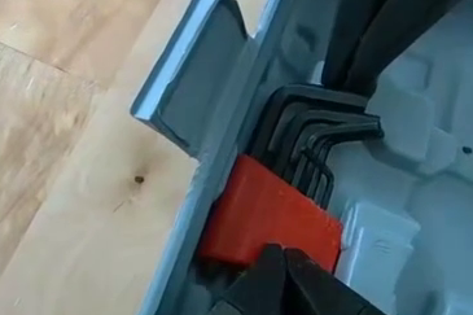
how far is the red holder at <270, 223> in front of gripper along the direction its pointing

0.011 m.

